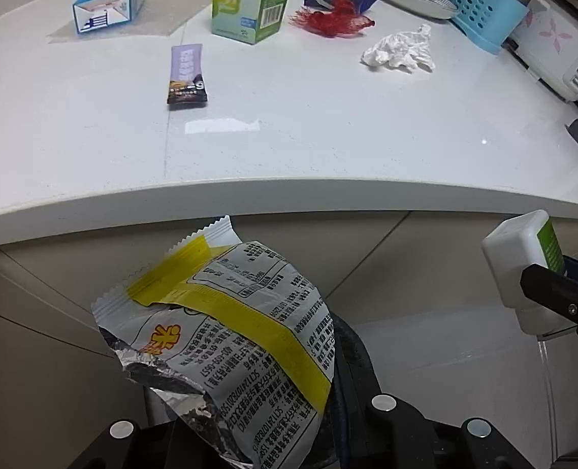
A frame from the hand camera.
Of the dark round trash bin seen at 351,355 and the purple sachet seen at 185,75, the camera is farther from the purple sachet.
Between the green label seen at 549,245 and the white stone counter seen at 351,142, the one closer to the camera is the green label.
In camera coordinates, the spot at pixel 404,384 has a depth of 0.934 meters.
